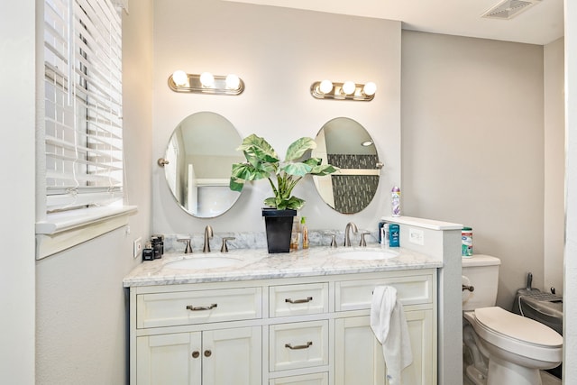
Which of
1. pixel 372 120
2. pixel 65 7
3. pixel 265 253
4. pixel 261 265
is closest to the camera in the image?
pixel 65 7

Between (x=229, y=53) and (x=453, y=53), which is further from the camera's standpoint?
(x=453, y=53)

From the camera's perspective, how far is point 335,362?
1.62m

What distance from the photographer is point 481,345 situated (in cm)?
204

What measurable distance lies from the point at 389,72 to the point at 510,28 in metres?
1.10

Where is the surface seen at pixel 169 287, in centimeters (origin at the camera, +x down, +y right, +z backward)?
(45, -57, -146)

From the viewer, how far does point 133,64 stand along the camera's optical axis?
1.59m

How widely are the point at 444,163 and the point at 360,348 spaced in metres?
1.70

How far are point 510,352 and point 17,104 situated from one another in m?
2.42

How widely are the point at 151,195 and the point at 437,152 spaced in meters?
2.25

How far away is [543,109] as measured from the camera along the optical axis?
277 cm

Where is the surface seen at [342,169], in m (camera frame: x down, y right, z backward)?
(-0.17, 0.41, -2.31)

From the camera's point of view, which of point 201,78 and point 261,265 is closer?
point 261,265

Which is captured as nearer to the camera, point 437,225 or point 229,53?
point 437,225

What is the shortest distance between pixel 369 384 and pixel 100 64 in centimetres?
199

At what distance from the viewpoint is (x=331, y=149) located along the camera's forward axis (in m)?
2.29

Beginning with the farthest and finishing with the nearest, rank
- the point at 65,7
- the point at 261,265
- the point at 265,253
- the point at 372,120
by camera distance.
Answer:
the point at 372,120 > the point at 265,253 > the point at 261,265 > the point at 65,7

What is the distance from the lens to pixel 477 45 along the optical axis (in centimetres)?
265

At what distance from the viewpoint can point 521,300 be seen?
102 inches

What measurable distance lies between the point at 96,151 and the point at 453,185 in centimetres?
258

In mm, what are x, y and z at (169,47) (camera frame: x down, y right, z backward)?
(-975, -796, -2053)

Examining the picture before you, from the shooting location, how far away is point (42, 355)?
2.34ft

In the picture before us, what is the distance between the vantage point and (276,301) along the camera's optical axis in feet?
5.16
